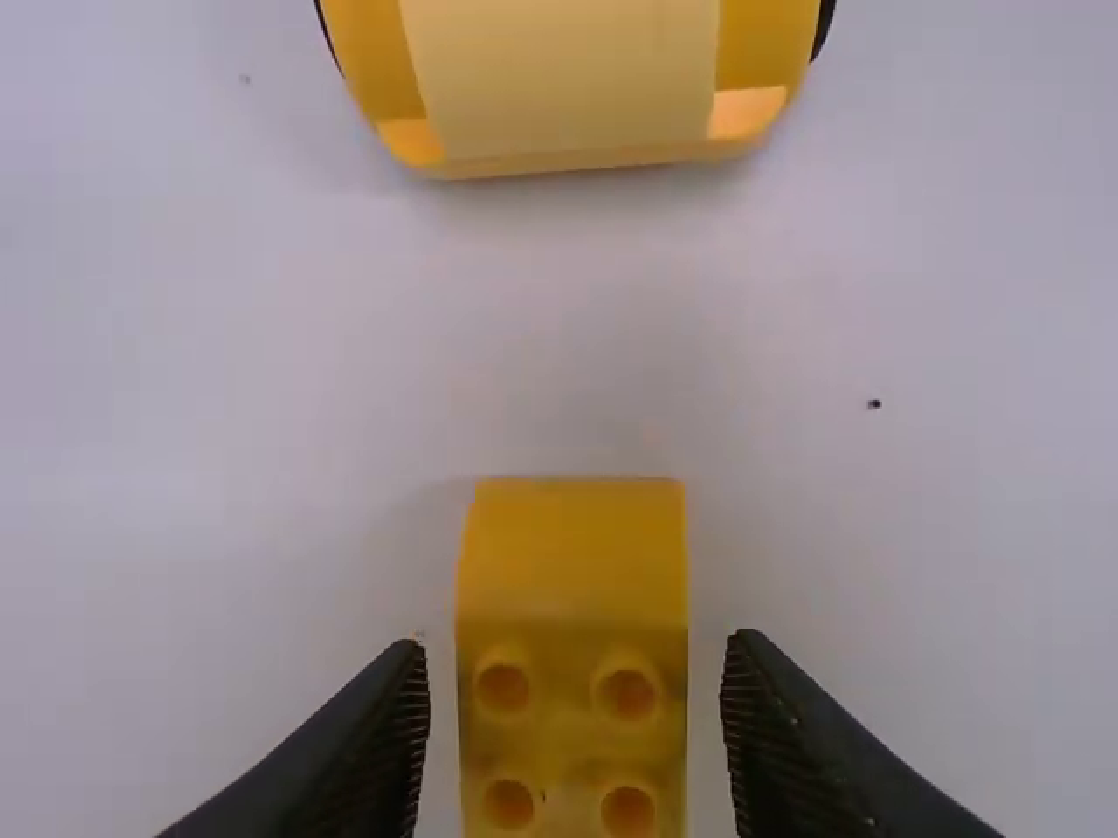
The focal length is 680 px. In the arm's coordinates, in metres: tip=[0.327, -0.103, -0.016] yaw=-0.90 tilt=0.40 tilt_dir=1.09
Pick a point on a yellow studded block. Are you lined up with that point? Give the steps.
Yellow studded block: pixel (573, 576)
Going straight down, the gripper lands at: (577, 672)
Offset right in the image ≈ 0.000 m
Offset up in the image ≈ 0.015 m
Image right, in the arm's axes = (cos(yaw), sin(yaw)) = (cos(-0.90), sin(-0.90)) = (0.622, -0.783)
Image up, in the arm's axes = (-sin(yaw), cos(yaw)) = (0.783, 0.622)
Move = offset right × image right + offset up × image up = 0.000 × (0.622, -0.783) + 0.015 × (0.783, 0.622) = (0.012, 0.009) m
Goal = tip + move = (0.327, -0.103) + (0.012, 0.009) = (0.339, -0.094) m
Length of the move = √(0.012² + 0.009²) = 0.015 m
Lined up (within 0.02 m)? 0.015 < 0.02, so yes
